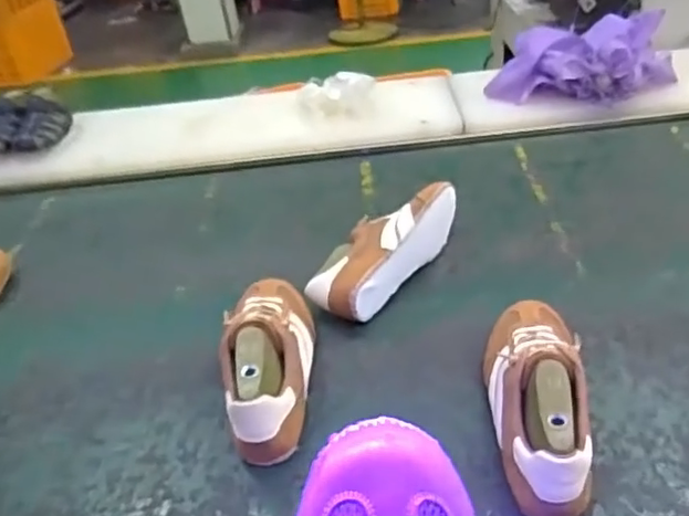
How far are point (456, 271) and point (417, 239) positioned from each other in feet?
0.253

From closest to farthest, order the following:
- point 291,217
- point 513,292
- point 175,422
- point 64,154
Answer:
point 175,422
point 513,292
point 291,217
point 64,154

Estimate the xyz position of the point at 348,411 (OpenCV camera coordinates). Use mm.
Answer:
(7, 162, 693)

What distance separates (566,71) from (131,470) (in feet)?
3.057

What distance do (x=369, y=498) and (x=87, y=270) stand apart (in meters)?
0.825

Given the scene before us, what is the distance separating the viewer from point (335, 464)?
27.7 centimetres

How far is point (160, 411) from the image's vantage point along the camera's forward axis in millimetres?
728

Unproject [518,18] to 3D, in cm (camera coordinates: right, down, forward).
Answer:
(51.7, -70.0, 196.9)

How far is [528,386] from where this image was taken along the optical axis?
579 mm

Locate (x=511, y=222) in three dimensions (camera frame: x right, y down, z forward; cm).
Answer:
(24.4, -5.0, 95.0)

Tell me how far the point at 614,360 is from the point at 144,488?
0.505 m

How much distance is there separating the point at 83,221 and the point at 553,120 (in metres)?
0.808

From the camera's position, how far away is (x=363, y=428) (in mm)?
286

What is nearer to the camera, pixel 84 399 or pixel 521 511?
pixel 521 511

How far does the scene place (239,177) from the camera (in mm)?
1180

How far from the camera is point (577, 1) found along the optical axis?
1489mm

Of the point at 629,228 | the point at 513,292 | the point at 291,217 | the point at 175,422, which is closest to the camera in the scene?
the point at 175,422

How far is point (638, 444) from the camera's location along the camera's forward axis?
0.600 m

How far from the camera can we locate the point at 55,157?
1.243m

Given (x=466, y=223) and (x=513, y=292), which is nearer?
(x=513, y=292)

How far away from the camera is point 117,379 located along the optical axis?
78.6cm

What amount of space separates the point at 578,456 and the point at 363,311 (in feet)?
1.118

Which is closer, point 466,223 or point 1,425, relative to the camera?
point 1,425
